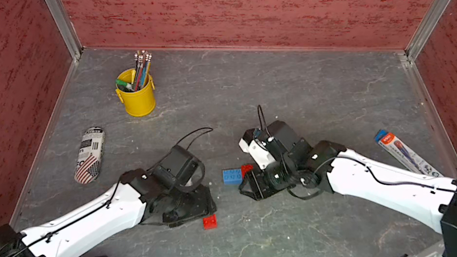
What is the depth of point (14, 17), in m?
0.92
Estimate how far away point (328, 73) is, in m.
1.18
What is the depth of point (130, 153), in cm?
98.5
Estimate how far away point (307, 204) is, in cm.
89.3
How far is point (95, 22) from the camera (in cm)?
117.8
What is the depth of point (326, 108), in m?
1.09
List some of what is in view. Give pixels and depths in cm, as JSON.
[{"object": "coloured pencils in cup", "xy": [143, 59], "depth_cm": 97.0}, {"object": "yellow pencil cup", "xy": [141, 102], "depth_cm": 103.6}]
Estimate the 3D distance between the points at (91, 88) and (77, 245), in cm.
72.5
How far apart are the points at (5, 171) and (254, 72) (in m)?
0.76
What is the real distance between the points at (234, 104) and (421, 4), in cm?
68.0
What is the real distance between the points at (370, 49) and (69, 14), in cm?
104.3
